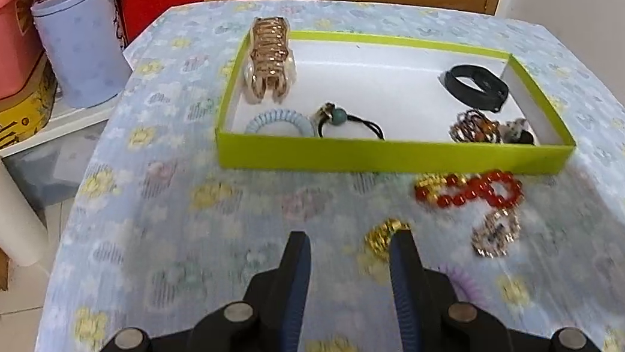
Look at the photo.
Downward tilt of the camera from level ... 48 degrees
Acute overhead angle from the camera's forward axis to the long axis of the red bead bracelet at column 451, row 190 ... 85 degrees
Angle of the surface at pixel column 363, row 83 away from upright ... 89 degrees
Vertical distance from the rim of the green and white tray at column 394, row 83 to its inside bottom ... 2.9 centimeters
